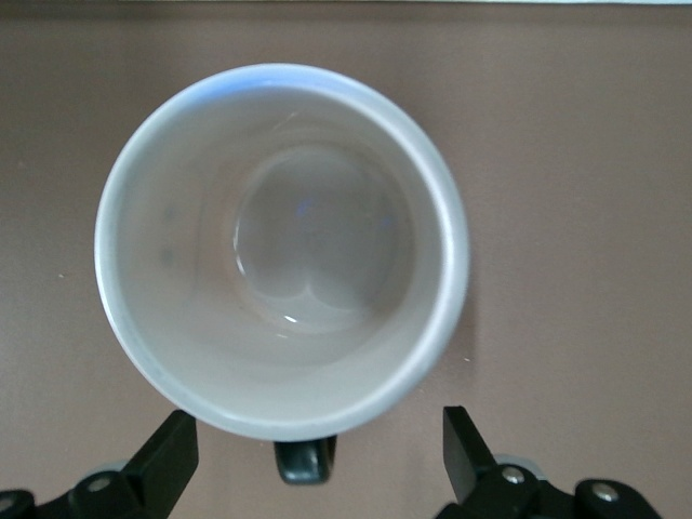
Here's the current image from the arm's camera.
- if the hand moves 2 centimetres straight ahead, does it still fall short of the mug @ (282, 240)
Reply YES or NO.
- YES.
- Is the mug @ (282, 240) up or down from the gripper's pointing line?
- Go up.
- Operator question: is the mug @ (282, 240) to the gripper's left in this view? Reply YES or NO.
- YES.
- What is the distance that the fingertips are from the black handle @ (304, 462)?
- It measures 1.3 inches.
